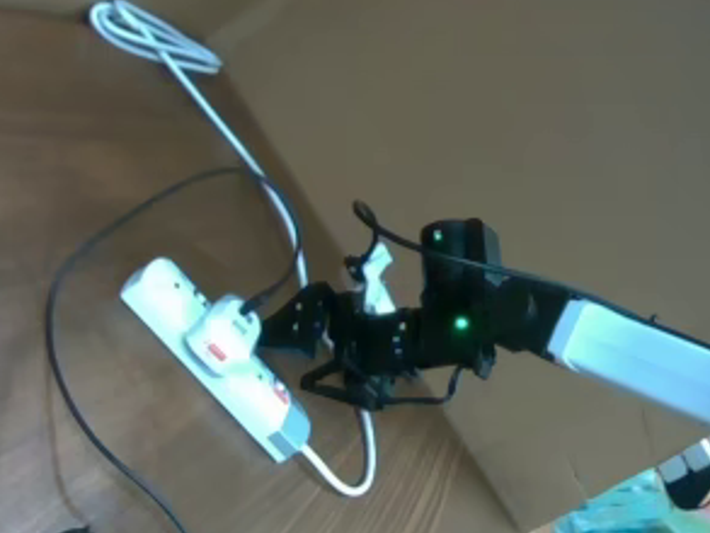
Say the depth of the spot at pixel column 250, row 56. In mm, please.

1041

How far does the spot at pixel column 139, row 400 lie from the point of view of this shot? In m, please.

0.622

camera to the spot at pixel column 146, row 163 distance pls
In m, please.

0.803

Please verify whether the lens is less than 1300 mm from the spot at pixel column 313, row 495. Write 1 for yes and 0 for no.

1

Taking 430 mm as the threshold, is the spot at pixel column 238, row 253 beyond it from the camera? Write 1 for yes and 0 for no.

1

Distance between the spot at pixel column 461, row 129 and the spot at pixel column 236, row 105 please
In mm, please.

283

